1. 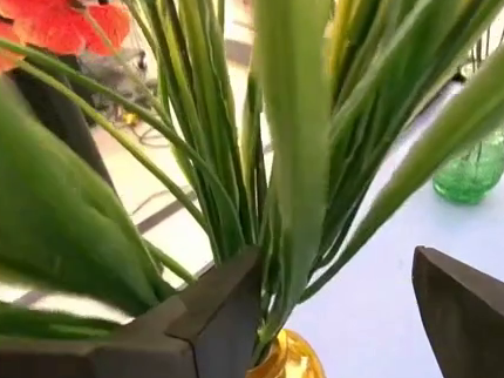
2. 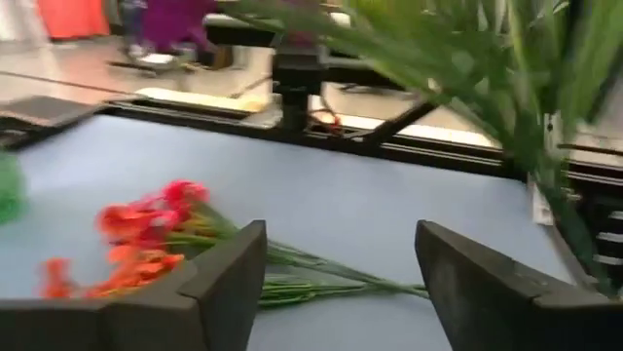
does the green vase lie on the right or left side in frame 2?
left
